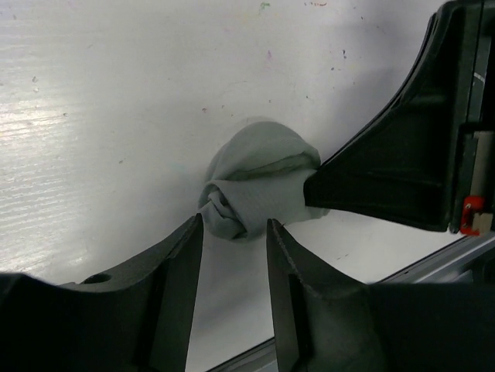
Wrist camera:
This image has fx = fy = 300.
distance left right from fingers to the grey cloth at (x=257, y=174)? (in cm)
Right 1.2 centimeters.

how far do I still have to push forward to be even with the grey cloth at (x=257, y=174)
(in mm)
Approximately 40 millimeters.

